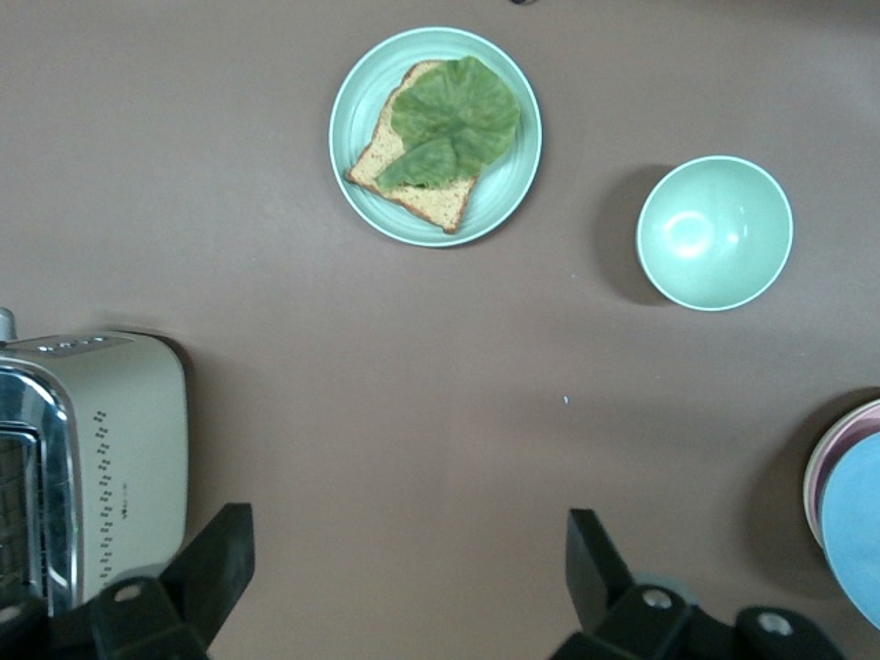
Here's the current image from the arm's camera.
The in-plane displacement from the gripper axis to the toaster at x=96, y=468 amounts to 263 millimeters left and 63 millimeters down.
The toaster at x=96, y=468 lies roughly 365 millimeters from the fingertips.
